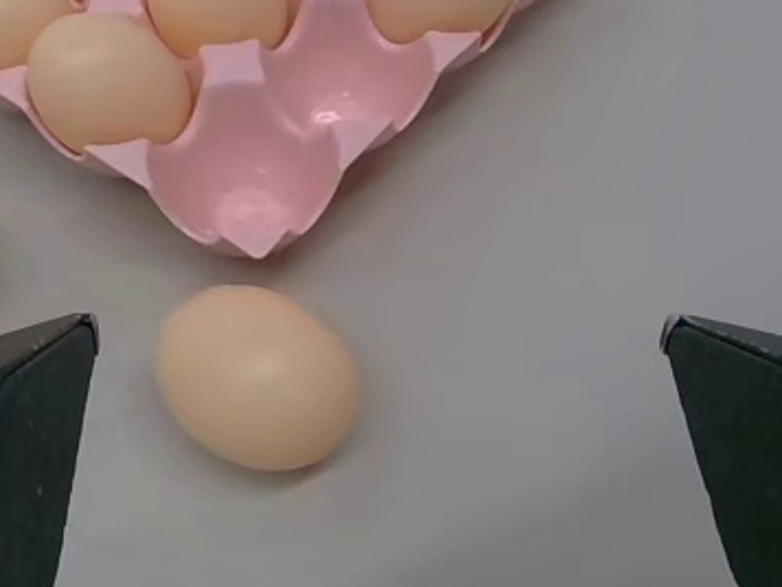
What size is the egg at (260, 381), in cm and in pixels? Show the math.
Actual span: about 4.8 cm
Edges: (162, 325), (348, 432)
Span in pixels = sqrt((348 - 162)^2 + (432 - 325)^2) = 215 px
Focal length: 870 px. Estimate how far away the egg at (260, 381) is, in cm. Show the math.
Distance = focal length * actual span / span in pixels = 870 * 4.8 / 215 = 19.4 cm
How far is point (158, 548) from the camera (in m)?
0.186
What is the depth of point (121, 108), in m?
0.221
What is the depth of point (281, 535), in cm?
18.9
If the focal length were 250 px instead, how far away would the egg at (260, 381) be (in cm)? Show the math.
Distance = focal length * actual span / span in pixels = 250 * 4.8 / 215 = 5.6 cm
